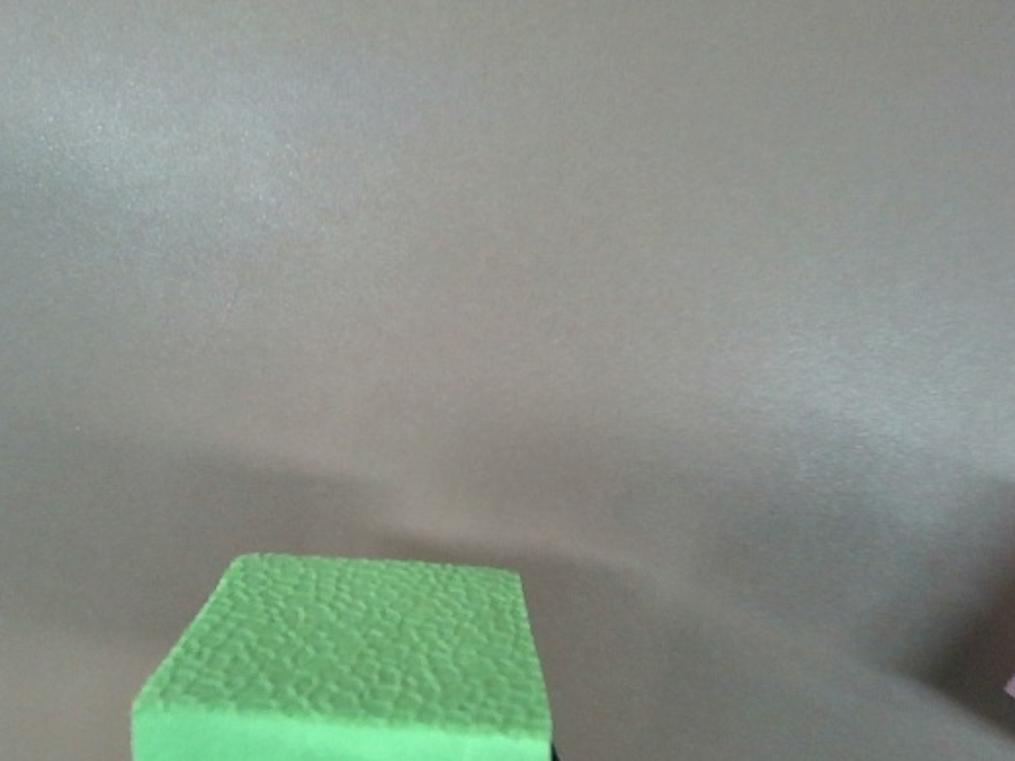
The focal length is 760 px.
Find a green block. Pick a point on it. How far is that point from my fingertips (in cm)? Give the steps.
Where the fingertips would meet: pixel (371, 760), depth ≈ 16.4 cm
Green block: pixel (349, 701), depth ≈ 10.6 cm
Forward = object depth − fingertip depth = 10.6 − 16.4 = -5.8 cm
Right of the fingertips ≈ 0.1 cm
Down from the fingertips ≈ -3.0 cm
Straight-line distance = √(forward² + right² + down²) = √((-5.8)² + 0.1² + (-3.0)²) = 6.5 cm
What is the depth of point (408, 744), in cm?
10.1
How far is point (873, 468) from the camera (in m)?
0.210
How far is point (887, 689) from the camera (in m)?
0.223
